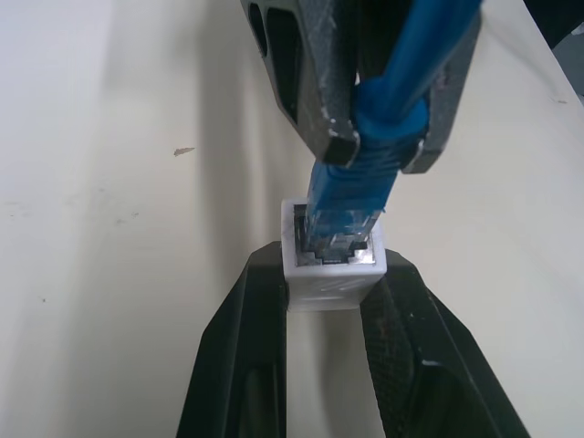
1. Along the viewing direction, how far away is the white coupler at (330, 264)?
about 7.5 cm
2. Along the viewing direction, how far away is the spot at pixel (125, 16)?
about 15.8 cm
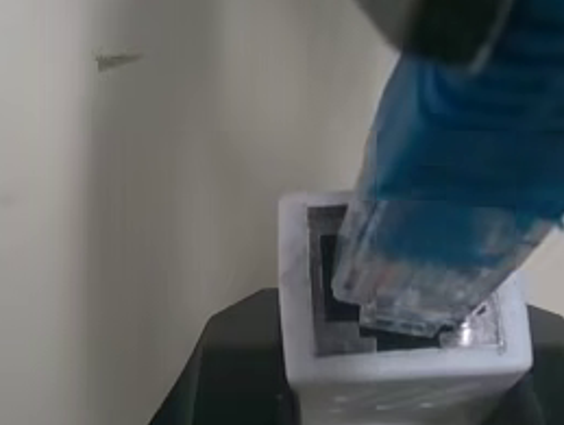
3. Along the viewing direction, how far away is the white coupler at (397, 367)?
about 7.3 cm
4. Along the viewing direction, how far away is the spot at pixel (308, 110)?
about 12.6 cm
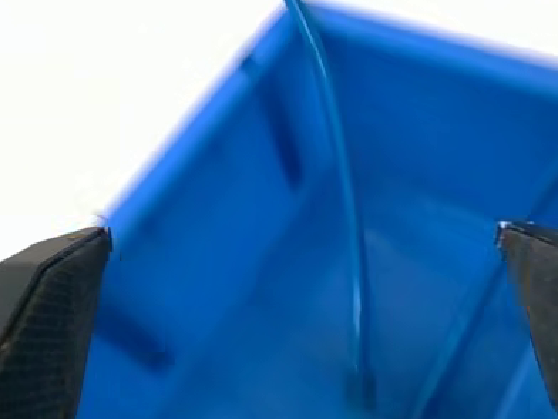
5. Along the viewing direction, how far away is the spot at pixel (148, 177)?
about 17.0 cm
6. Along the viewing direction, how far away is the spot at pixel (2, 388)?
about 6.1 cm
